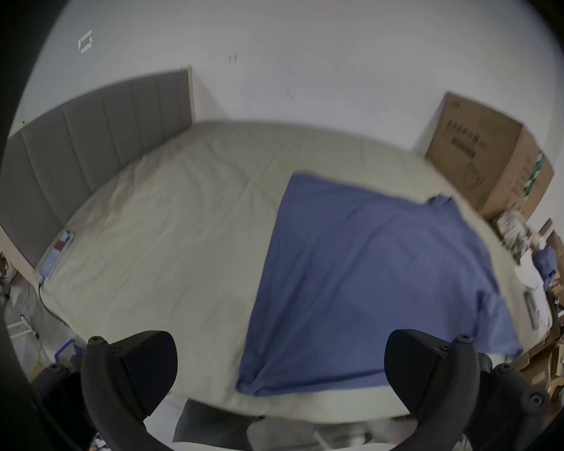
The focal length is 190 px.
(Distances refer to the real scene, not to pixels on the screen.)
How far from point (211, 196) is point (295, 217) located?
0.20 meters

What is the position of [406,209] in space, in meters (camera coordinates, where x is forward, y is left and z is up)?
(0.462, -0.348, 0.048)

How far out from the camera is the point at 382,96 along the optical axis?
0.82 meters

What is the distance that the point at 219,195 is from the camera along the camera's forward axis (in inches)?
17.00

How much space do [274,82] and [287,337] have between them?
114.2cm

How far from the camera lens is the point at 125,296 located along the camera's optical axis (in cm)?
23.0

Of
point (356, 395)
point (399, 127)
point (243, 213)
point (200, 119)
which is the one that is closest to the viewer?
point (356, 395)

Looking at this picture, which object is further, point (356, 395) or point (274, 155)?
point (274, 155)

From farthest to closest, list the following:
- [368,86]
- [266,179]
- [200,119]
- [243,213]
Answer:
[200,119]
[368,86]
[266,179]
[243,213]

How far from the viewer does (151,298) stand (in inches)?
9.33

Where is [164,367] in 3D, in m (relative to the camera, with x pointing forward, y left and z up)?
(0.057, 0.052, -0.061)

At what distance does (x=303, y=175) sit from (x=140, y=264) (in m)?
0.45

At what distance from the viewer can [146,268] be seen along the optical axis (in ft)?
0.90

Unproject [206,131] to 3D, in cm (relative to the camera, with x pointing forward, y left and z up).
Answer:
(83.6, 37.3, 47.1)

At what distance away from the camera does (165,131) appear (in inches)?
30.08

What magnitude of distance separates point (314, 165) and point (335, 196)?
0.18m

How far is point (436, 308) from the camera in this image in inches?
9.89

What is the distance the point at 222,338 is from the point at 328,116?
1.13 metres

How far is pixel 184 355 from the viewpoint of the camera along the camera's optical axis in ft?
0.61

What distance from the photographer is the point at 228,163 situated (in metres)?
0.56

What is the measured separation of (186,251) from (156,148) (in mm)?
688

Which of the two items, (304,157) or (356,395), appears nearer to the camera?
(356,395)
